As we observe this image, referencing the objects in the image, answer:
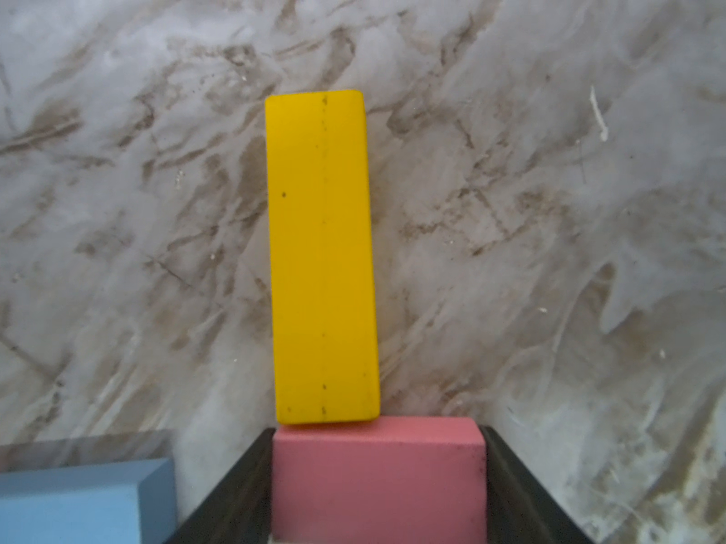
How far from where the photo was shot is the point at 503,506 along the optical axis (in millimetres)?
74

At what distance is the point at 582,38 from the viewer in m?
0.100

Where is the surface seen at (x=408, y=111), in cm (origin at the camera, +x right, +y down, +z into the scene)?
(1.6, -5.1, 10.3)

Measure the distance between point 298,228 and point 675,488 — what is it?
141 mm

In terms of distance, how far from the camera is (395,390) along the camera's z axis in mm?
100

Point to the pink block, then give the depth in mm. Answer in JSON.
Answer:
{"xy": [380, 476], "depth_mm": 82}

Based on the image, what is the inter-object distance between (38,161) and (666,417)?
22.6 centimetres

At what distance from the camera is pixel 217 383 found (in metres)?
0.105

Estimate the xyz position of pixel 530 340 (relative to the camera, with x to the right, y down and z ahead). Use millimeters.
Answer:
(55, 21, 97)

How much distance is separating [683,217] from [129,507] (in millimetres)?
189

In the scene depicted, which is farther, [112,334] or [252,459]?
[112,334]

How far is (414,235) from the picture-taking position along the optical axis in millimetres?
101

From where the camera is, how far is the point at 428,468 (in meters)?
0.081

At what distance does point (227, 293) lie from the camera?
106mm

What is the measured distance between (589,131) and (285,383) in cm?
12.3

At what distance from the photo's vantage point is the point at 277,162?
91 mm

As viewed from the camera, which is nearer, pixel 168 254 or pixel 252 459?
pixel 252 459
